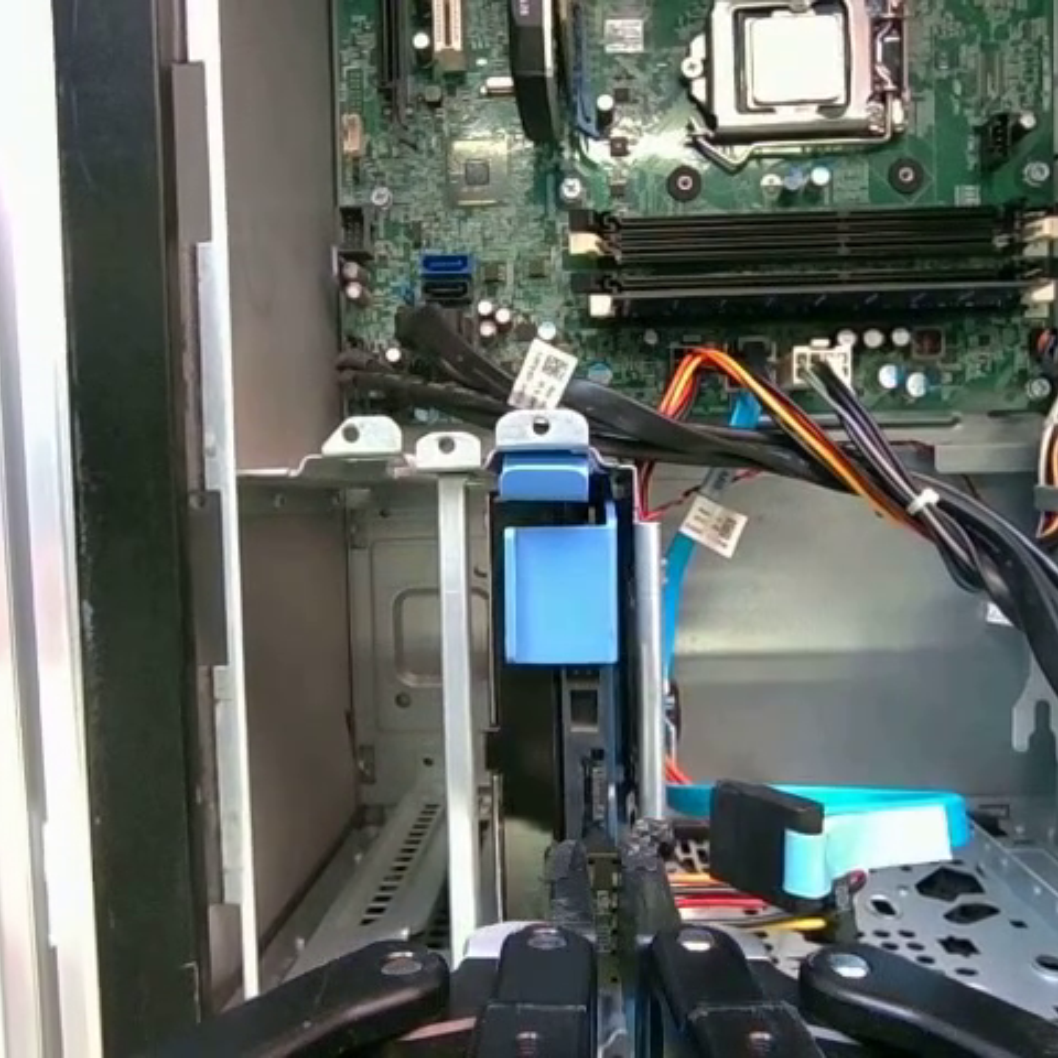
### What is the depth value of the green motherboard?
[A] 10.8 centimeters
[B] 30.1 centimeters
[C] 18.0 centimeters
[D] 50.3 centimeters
B

